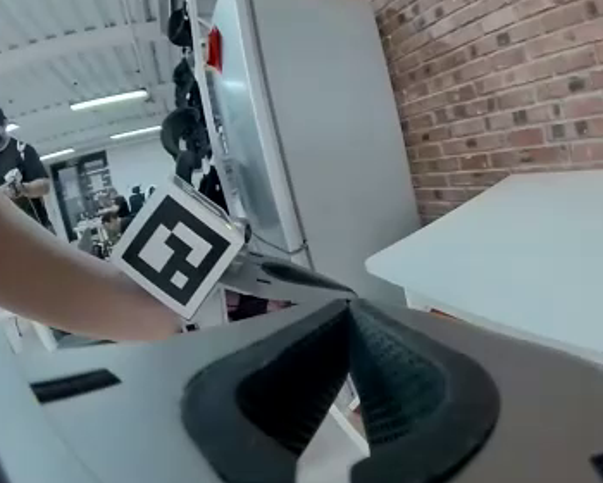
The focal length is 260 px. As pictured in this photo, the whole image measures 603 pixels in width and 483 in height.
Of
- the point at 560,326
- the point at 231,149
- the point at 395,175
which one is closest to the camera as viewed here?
the point at 560,326

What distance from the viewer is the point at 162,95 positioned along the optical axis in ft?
12.652

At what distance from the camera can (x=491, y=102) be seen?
0.571 meters

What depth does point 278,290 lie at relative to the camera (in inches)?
8.29

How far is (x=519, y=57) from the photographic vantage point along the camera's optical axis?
43.2cm

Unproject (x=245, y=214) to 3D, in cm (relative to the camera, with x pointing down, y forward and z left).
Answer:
(-10.9, 112.2, 24.0)

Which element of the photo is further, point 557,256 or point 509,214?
point 509,214

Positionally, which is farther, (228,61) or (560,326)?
(228,61)

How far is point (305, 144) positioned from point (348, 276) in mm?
452

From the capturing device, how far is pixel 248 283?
8.09 inches

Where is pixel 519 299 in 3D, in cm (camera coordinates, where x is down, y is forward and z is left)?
(7.5, 22.4, -22.3)

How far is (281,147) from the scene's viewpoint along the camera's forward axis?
692mm

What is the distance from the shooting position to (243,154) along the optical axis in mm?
852

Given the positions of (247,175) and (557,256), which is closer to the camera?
(557,256)

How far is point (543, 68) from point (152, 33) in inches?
142.98

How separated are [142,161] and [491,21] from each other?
231.69 inches

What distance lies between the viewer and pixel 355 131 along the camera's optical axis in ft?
2.566

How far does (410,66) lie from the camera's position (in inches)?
30.07

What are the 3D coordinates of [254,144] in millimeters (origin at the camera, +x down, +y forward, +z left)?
(-275, 722, 145)

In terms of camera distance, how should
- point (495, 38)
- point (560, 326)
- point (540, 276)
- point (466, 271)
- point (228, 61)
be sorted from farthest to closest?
point (228, 61) → point (495, 38) → point (466, 271) → point (540, 276) → point (560, 326)

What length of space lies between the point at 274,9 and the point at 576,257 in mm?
915

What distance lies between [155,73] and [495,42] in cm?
460.3

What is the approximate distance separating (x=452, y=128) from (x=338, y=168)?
0.433 metres
